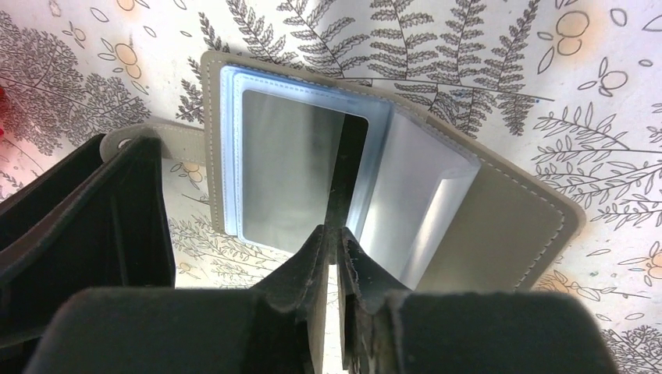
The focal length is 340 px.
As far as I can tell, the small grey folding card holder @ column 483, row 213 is 12.9cm from the camera.
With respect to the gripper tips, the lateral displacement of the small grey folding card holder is 5.8cm to the right.
